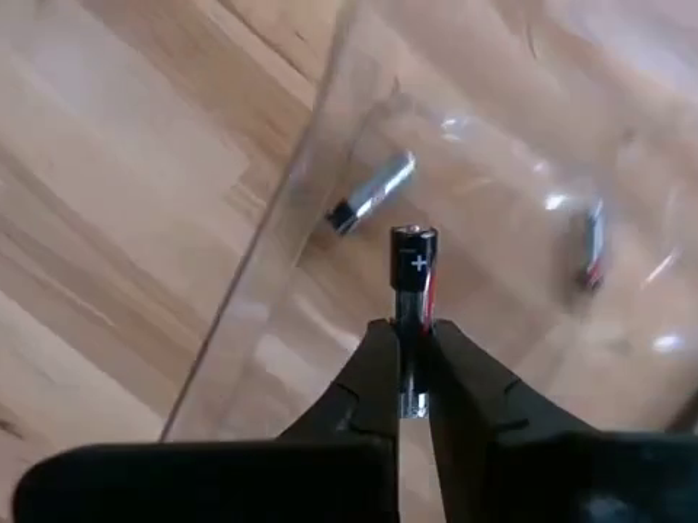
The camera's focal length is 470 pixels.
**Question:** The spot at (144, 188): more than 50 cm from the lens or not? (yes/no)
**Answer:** No

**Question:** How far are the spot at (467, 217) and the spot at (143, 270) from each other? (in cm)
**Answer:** 16.6

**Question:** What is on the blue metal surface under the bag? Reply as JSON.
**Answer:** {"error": "The surface is not blue metal; it is light brown wood.", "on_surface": "a clear plastic bag with batteries"}

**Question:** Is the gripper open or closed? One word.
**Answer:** Closed

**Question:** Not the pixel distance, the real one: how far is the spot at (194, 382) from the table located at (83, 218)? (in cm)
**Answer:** 9.8

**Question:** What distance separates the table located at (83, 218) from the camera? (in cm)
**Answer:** 23.8

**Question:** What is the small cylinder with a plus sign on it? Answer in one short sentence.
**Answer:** It is a battery.

